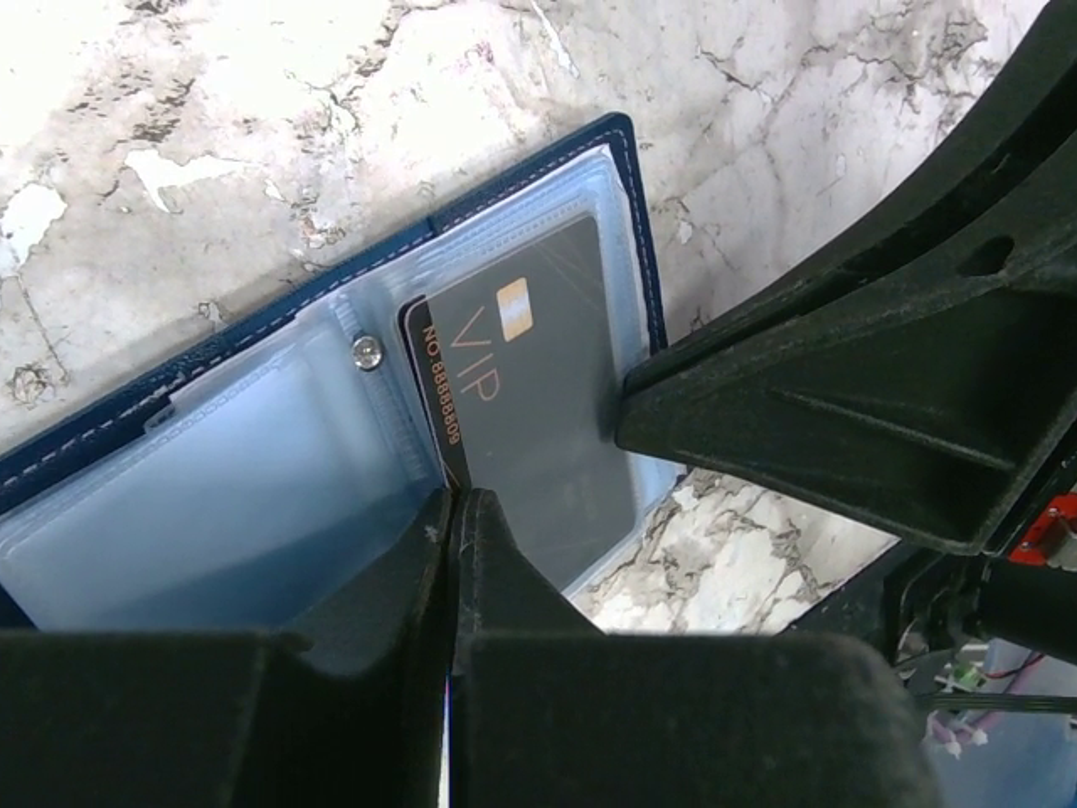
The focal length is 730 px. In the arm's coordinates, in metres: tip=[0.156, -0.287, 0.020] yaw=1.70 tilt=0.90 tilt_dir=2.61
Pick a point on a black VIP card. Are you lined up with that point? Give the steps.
Black VIP card: at (509, 332)
Where the gripper would land if lowered vertically: (425, 490)
Error right in the picture ≈ 0.016 m
Error up in the picture ≈ 0.034 m
Picture right, in the arm's axes = (cos(yaw), sin(yaw)) = (cos(1.70), sin(1.70)) = (-0.129, 0.992)
Picture up, in the arm's axes = (-sin(yaw), cos(yaw)) = (-0.992, -0.129)
Move = error right × picture right + error up × picture up = 0.016 × (-0.129, 0.992) + 0.034 × (-0.992, -0.129) = (-0.036, 0.011) m
Target = tip + move = (0.156, -0.287) + (-0.036, 0.011) = (0.120, -0.276) m
Length of the move = √((-0.036)² + 0.011²) = 0.038 m
Lined up (within 0.02 m)? 0.038 ≥ 0.02, so no
